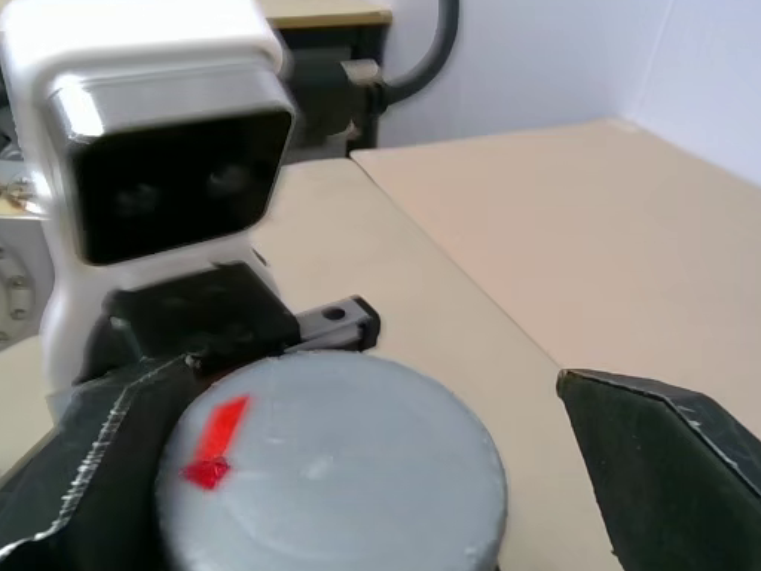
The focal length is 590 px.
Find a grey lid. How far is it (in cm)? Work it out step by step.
Location: (355, 510)
Edges: (163, 460), (503, 528)
Size in pixels = √((503 − 163)² + (528 − 460)²) = 347 px
Actual size ≈ 4.5 cm
Depth = focal length × actual size ÷ size in pixels = 590 × 4.5 ÷ 347 = 7.7 cm
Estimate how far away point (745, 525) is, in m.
0.061
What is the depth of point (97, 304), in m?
0.131
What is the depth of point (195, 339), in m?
0.123
